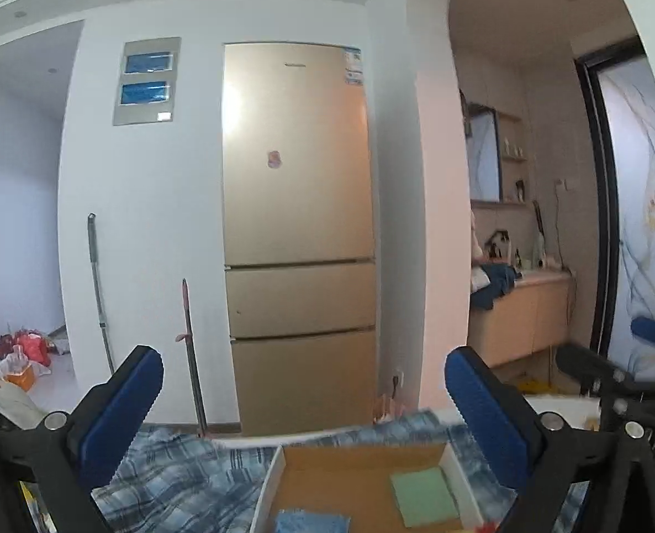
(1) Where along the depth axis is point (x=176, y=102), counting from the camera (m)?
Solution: 1.43 metres.
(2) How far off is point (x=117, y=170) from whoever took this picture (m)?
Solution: 1.39 metres.
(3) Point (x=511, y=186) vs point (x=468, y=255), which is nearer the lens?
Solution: Point (x=468, y=255).
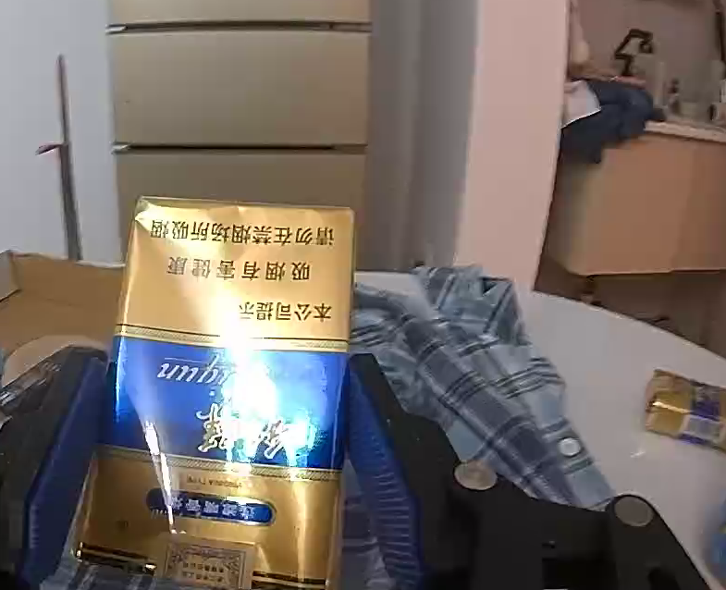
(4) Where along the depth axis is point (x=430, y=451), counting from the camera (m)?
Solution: 0.09 metres.
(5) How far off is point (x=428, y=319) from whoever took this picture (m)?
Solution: 0.37 metres.
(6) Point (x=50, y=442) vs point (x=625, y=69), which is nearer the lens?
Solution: Point (x=50, y=442).
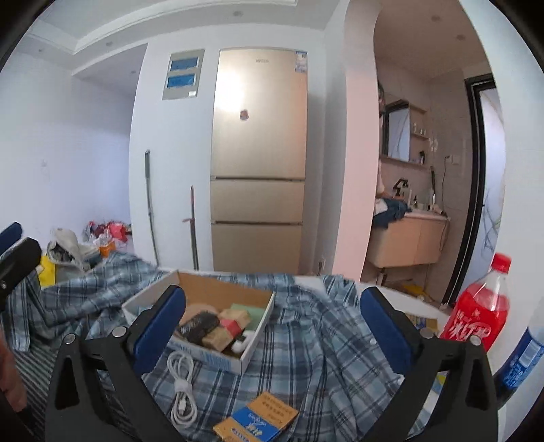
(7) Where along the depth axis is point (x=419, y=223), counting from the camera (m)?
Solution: 1.26 metres.
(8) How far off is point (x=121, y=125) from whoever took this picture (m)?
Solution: 2.52 metres.
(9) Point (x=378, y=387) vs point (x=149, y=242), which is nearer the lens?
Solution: Point (x=378, y=387).
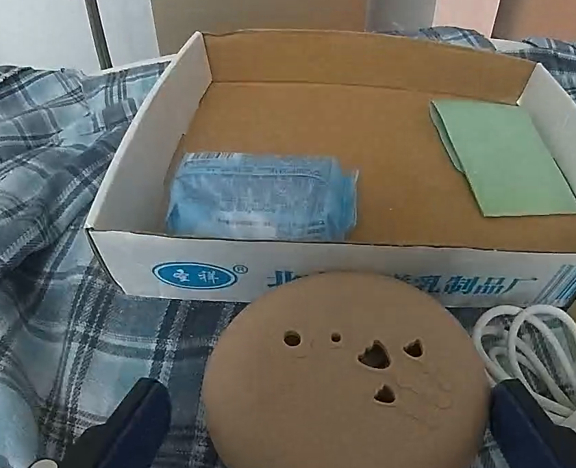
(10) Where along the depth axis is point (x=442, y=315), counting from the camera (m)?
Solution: 0.12 metres.
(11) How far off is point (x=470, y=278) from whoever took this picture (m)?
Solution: 0.14 metres.
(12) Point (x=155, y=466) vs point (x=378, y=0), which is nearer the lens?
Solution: Point (x=155, y=466).
